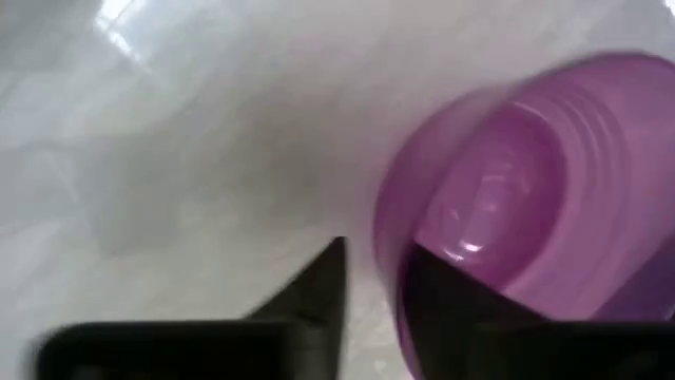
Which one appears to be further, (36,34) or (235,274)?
(235,274)

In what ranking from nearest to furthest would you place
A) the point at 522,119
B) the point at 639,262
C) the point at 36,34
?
1. the point at 36,34
2. the point at 522,119
3. the point at 639,262

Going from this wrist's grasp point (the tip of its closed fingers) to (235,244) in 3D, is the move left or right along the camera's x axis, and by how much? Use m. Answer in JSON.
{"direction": "left", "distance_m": 0.049}

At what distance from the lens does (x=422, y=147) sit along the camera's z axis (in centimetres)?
12.9

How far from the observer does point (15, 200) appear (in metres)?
0.101

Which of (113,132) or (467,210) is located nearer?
(113,132)

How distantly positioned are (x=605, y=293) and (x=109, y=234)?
205 mm

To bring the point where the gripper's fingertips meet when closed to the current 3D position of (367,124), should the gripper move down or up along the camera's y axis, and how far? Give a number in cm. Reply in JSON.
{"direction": "up", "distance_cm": 4.5}

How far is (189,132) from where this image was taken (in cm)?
10.9

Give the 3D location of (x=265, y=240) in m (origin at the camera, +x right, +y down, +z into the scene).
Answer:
(-0.029, 0.018, 0.130)

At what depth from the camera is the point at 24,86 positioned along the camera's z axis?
93 millimetres

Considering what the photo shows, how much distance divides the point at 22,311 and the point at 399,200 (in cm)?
13.4

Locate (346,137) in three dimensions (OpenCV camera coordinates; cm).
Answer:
(0.2, -2.1, 12.7)

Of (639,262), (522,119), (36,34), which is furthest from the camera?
(639,262)

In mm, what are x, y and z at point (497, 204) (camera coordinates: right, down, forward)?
(62, 4, 134)

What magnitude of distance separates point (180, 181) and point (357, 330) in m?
0.103

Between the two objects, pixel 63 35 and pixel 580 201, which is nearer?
pixel 63 35

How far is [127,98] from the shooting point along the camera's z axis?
10.1 centimetres

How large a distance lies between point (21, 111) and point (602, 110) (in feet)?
0.647

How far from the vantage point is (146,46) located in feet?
0.323

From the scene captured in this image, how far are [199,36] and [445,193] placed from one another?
9.9 cm

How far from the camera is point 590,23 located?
144 millimetres

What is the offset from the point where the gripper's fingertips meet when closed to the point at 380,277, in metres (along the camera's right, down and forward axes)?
(0.008, 0.019, 0.044)

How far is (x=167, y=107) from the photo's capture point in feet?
0.345

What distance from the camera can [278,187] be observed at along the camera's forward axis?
0.125 meters

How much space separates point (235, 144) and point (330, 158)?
34mm

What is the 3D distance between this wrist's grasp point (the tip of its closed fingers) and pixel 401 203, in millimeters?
29
